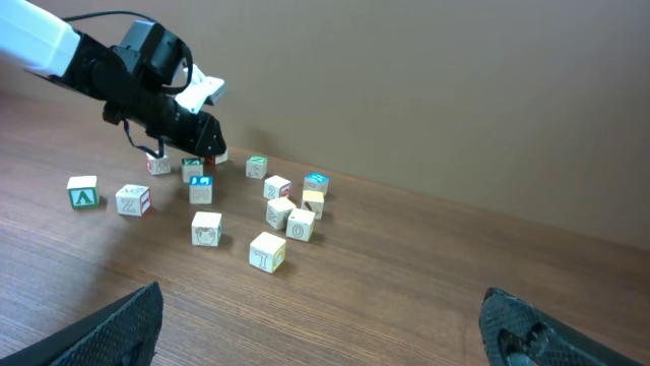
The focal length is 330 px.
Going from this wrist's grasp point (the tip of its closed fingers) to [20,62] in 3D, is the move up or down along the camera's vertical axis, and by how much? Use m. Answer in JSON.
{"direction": "up", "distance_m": 0.144}

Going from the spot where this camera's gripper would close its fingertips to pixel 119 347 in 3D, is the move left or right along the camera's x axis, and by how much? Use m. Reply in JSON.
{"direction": "left", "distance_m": 0.047}

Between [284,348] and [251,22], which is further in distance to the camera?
[251,22]

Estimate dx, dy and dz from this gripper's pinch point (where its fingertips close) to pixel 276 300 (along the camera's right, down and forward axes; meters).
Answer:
(-0.045, 0.085, 0.237)

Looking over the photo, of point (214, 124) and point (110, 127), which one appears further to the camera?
point (110, 127)

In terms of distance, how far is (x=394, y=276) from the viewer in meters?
0.393

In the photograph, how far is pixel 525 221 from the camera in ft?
1.876

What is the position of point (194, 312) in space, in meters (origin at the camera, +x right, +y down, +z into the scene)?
(-0.118, 0.121, 0.304)

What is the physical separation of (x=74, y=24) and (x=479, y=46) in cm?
79.7

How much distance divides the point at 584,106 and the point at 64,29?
0.671 meters

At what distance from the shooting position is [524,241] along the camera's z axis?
51.0 cm

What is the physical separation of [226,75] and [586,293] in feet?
2.177

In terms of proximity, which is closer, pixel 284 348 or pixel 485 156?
pixel 284 348

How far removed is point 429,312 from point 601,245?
0.392 metres

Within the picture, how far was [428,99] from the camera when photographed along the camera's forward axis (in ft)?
1.811

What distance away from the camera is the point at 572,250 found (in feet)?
1.657

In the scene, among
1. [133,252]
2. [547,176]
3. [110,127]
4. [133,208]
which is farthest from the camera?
[110,127]

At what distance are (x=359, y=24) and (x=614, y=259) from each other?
541 mm

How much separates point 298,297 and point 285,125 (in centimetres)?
38.3

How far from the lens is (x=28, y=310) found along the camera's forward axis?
282 mm

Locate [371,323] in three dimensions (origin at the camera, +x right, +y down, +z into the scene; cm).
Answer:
(4.8, 13.9, 32.3)

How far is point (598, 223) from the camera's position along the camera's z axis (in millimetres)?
549

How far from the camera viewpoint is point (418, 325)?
0.329 meters

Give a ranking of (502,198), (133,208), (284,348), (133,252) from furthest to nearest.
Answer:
1. (502,198)
2. (133,208)
3. (133,252)
4. (284,348)

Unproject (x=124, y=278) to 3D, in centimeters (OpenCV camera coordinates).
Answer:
(-19.8, 9.6, 32.8)

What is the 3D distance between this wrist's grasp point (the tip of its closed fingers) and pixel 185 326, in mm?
247

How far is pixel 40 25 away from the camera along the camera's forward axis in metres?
0.297
